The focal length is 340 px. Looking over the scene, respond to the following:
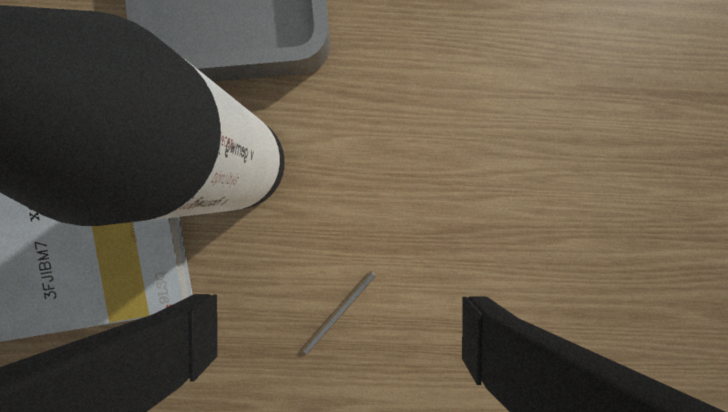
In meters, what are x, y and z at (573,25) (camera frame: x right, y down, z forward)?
(0.132, -0.113, 0.215)

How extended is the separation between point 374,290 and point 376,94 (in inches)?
4.84

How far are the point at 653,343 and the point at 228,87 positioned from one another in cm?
31.7

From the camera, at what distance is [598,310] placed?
220 mm

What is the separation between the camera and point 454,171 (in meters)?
0.215

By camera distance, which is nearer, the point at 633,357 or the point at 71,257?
the point at 71,257

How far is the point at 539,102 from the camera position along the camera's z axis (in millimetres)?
215

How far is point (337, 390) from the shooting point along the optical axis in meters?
0.218

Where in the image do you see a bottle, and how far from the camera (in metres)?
[112, 123], 0.075 metres

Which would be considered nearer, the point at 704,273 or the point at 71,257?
the point at 71,257

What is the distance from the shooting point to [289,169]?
0.697 feet

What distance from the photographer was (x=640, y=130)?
0.218 meters

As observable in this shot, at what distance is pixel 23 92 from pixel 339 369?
20.5cm

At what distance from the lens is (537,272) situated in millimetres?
219

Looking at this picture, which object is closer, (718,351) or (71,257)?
(71,257)

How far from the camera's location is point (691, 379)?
0.733 ft

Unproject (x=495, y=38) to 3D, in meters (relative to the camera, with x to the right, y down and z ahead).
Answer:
(0.082, -0.105, 0.214)

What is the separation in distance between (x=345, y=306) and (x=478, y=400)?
10.6 cm

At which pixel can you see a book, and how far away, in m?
(73, 271), 0.199 m
